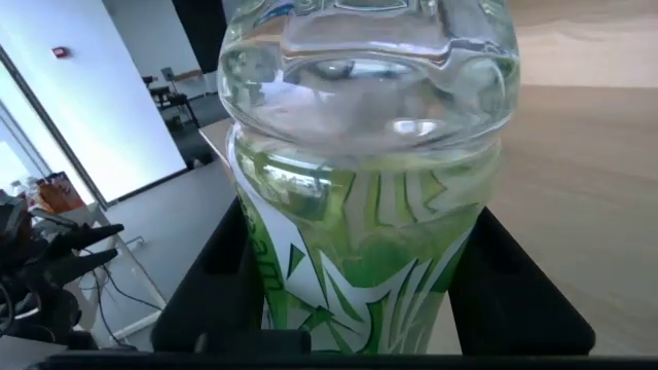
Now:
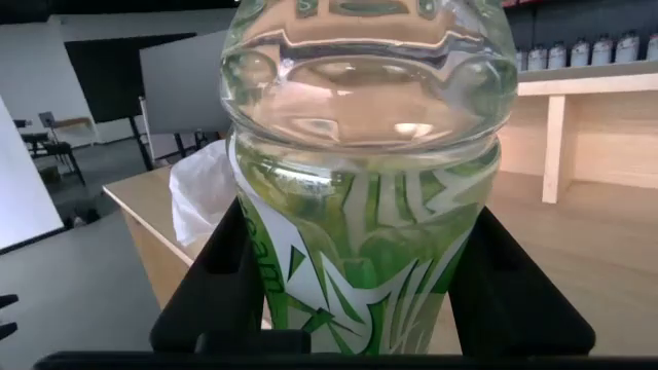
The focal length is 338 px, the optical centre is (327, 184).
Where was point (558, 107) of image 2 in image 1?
out of view
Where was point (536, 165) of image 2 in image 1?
out of view
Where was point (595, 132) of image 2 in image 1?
out of view
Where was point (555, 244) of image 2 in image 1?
out of view
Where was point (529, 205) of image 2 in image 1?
out of view
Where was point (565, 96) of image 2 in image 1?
out of view
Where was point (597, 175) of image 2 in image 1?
out of view
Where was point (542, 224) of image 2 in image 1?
out of view
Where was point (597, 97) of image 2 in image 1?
out of view
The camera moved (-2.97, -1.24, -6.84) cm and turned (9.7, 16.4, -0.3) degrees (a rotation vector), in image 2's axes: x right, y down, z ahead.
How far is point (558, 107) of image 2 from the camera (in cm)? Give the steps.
In image 1: out of view, so can't triangulate
Depth ~ 44.3 cm
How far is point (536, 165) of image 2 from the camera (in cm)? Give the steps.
In image 1: out of view, so can't triangulate
Depth ~ 58.6 cm
